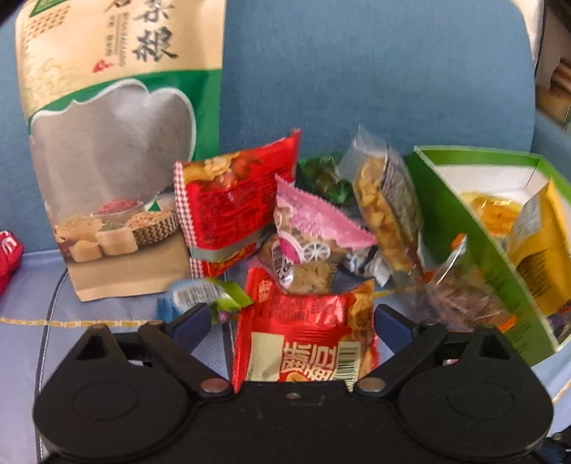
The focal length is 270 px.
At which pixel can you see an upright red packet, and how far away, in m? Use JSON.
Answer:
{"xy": [232, 207], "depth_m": 0.164}

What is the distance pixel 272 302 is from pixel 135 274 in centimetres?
10.5

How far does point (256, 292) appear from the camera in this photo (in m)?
0.15

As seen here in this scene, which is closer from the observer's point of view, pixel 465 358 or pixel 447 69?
pixel 465 358

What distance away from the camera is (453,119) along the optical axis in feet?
0.75

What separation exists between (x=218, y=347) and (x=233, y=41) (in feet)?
0.73

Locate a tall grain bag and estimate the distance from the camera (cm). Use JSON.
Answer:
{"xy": [107, 143], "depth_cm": 12.1}

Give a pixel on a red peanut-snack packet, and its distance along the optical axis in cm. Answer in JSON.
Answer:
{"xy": [303, 343], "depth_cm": 12.5}

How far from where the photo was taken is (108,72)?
101mm

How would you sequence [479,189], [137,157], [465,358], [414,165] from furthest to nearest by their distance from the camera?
1. [479,189]
2. [414,165]
3. [137,157]
4. [465,358]

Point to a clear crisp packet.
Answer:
(385, 207)

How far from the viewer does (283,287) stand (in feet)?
0.49

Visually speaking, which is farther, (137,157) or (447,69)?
(447,69)

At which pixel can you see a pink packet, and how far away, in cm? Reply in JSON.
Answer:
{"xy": [311, 228], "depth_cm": 15.8}

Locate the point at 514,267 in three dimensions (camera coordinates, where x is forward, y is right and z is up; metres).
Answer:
(0.129, 0.143, -0.015)

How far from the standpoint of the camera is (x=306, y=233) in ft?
0.51

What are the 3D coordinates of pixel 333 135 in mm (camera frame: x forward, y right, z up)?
(216, 34, 95)

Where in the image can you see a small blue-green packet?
(200,296)

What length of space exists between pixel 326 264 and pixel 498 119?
30.7 centimetres

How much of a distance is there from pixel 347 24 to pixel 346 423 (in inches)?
10.08

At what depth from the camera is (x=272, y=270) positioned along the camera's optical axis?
167 mm

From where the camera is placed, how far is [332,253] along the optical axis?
0.496 feet

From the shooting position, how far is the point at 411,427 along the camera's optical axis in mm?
44
